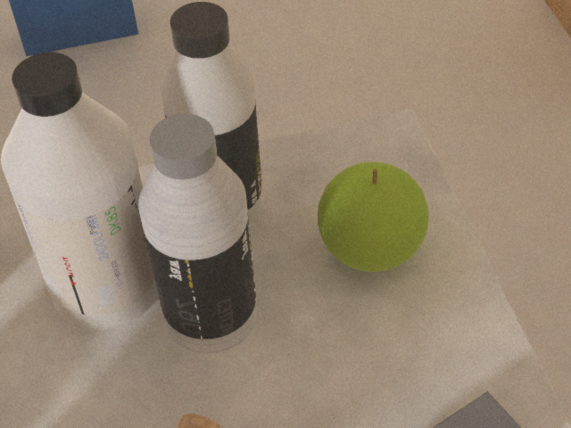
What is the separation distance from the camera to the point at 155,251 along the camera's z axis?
0.489 m

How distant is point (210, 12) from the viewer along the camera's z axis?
0.510m

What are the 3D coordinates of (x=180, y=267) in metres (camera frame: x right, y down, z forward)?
(-0.052, 0.026, 0.487)

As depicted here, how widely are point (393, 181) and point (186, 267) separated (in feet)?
0.436

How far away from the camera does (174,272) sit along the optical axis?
493 millimetres

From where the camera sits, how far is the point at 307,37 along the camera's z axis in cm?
193.3

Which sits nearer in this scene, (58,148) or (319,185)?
(58,148)

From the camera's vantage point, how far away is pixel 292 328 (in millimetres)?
557

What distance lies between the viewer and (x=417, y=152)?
2.103ft

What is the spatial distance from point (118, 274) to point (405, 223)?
0.159 meters

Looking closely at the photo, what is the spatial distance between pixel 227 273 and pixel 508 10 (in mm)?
1603

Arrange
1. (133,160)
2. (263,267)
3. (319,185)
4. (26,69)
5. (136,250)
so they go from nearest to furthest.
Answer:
(26,69) → (133,160) → (136,250) → (263,267) → (319,185)

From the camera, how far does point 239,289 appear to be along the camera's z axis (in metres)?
0.516

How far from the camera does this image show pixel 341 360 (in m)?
0.543

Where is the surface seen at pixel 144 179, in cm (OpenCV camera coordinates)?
(-9.1, -2.2, 63.3)

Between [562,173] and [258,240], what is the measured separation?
119.4 centimetres

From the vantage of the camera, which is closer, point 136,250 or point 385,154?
point 136,250
